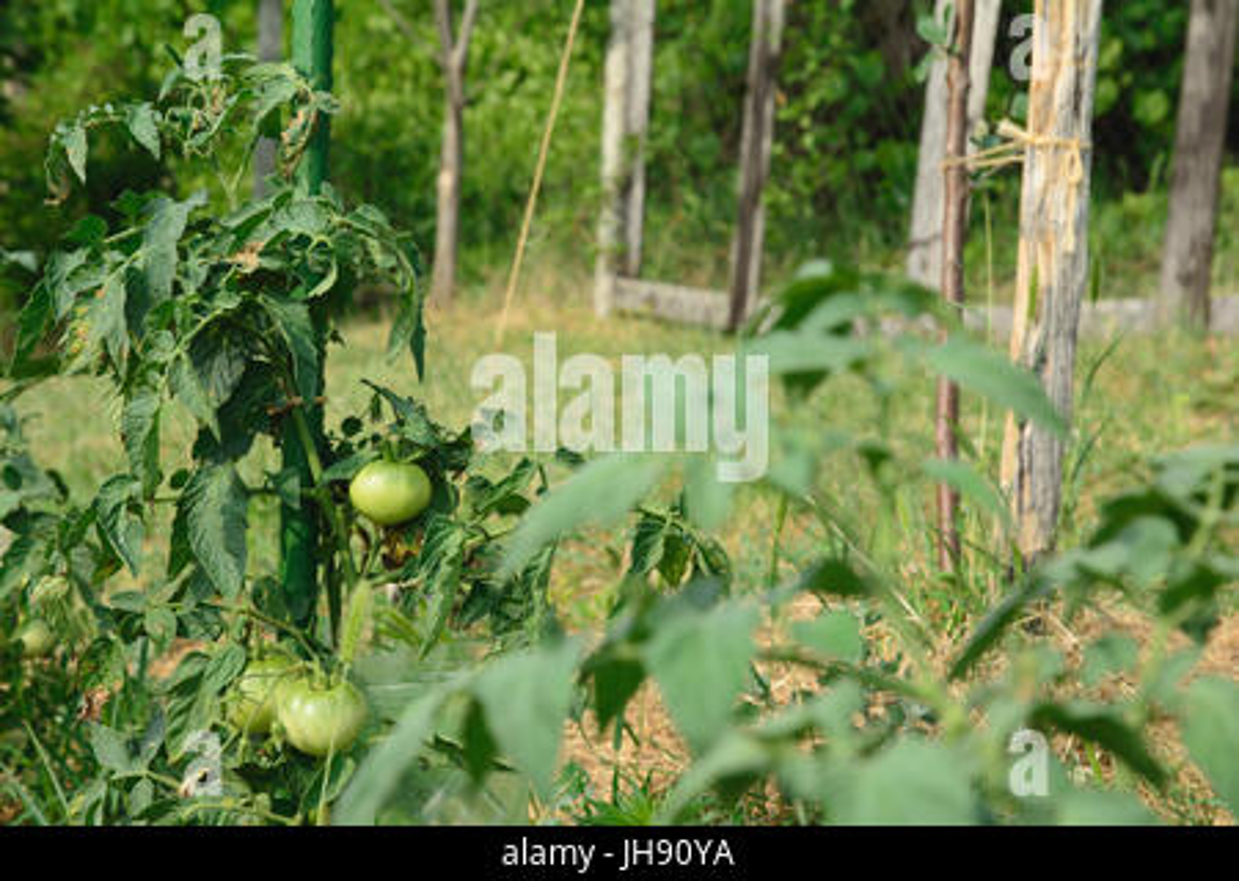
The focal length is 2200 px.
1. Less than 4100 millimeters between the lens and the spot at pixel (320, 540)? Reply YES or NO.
YES
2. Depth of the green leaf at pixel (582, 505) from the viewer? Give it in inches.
42.4 inches
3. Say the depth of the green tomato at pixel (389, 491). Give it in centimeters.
167.3 centimeters
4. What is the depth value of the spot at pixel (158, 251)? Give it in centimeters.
162.5 centimeters
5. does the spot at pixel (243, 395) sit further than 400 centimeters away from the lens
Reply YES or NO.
NO
